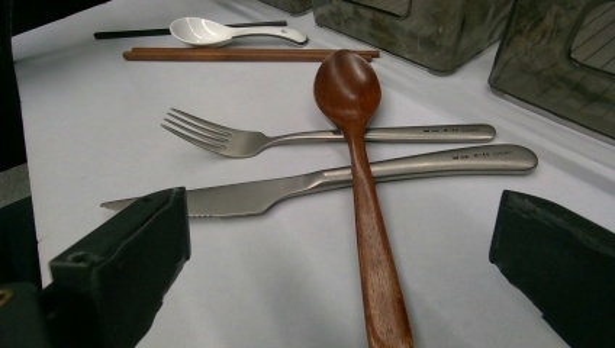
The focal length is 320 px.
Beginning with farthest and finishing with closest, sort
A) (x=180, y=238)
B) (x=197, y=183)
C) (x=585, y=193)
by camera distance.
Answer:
(x=197, y=183)
(x=585, y=193)
(x=180, y=238)

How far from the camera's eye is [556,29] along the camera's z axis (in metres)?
0.15

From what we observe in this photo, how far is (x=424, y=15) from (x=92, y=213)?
23.5 centimetres

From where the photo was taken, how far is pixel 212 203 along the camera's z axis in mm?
166

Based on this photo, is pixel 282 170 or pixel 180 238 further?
pixel 282 170

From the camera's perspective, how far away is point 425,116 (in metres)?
0.19

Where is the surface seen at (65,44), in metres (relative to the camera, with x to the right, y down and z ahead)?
(-0.295, -0.159, 0.383)

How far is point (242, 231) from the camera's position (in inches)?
6.23

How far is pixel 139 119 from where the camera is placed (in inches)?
9.58

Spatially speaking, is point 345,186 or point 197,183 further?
point 197,183

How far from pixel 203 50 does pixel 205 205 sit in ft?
0.60

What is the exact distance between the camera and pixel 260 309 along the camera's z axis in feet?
0.43

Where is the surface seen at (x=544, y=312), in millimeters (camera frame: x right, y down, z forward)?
(56, 33, 74)

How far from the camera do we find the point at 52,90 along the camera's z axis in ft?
1.00

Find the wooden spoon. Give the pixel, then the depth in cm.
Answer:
(356,167), 16.0 cm

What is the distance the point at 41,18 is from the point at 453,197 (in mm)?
598

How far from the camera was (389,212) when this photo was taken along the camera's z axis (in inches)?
5.92

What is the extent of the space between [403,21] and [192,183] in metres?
0.17
